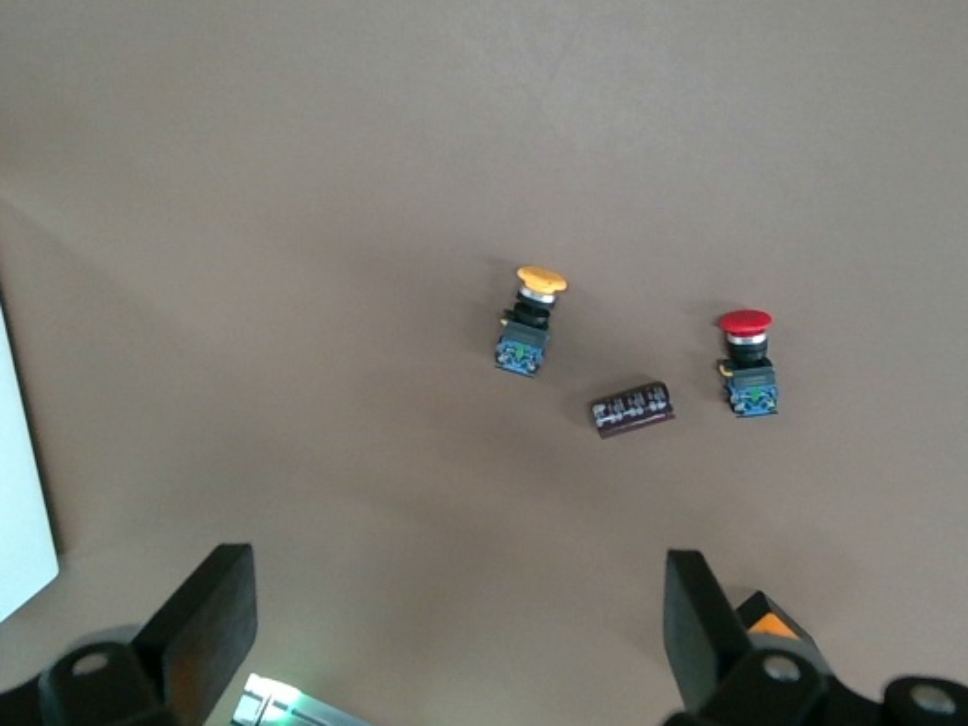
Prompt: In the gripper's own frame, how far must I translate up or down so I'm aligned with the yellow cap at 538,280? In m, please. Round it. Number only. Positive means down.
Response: -0.04

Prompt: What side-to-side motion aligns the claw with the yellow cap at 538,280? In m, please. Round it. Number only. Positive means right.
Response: +0.03

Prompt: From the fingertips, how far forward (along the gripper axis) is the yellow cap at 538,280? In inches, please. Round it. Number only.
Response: 15

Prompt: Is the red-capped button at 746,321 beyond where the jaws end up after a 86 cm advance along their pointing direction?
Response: No.

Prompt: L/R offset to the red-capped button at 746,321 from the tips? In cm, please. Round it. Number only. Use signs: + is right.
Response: +19

